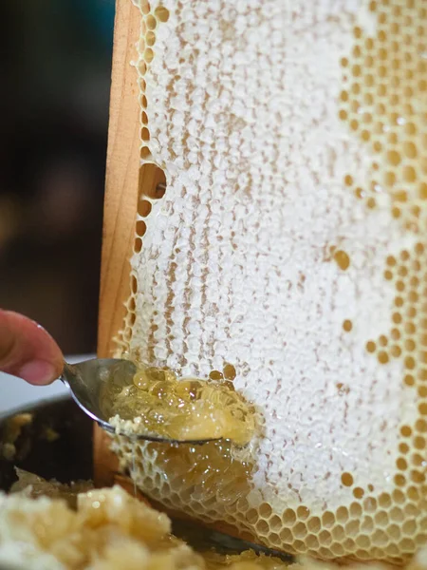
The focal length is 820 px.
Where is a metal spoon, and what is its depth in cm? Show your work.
Pixel: (96, 392)
Endpoints: (65, 362), (200, 444)
Size in the image = sqrt((200 - 65)^2 + (444 - 362)^2) = 158 px
True size ≈ 5.2 cm
Distance from the camera = focal length * true size / size in the image = 820 * 5.2 / 158 = 27.0 cm
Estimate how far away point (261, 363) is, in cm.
25.5
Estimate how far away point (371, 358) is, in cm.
24.1
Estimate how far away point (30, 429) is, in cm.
30.0
